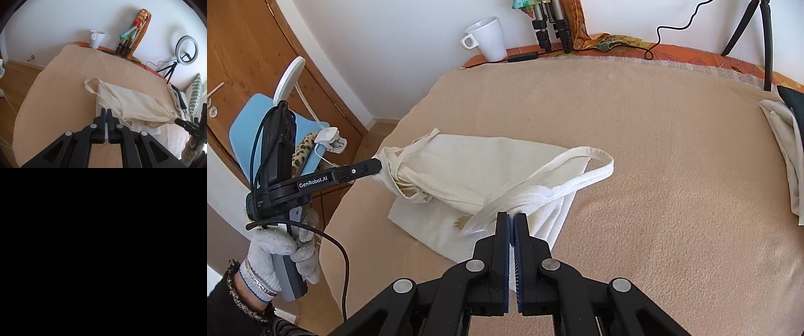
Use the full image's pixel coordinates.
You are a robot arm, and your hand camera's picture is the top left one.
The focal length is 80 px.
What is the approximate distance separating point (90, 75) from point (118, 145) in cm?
21.7

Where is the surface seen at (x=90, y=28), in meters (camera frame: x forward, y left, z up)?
(0.358, 0.082, 0.353)

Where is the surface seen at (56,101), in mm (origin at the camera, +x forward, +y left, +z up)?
(166, 116, -30)

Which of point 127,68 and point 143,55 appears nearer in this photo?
point 127,68

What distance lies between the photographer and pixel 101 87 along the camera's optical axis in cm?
20.5

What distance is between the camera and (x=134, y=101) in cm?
22.5

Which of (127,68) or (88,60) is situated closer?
(88,60)

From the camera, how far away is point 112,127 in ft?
0.25

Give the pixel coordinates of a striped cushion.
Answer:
[195, 93]

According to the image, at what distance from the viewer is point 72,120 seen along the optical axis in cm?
15.5

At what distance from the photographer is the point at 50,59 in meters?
0.52

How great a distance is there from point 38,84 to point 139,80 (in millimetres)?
387

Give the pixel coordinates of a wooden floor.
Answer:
(15,83)

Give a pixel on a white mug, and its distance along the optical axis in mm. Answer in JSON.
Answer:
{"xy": [96, 38], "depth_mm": 339}

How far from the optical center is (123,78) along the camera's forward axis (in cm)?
30.1

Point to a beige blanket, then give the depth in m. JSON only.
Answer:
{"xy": [62, 93], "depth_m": 0.184}

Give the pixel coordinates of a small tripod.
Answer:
[187, 50]

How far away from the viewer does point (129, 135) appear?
61 millimetres

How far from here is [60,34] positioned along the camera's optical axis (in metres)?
0.38

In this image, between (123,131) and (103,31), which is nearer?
(123,131)

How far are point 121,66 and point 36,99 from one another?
353mm

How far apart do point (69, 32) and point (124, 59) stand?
1.261 feet
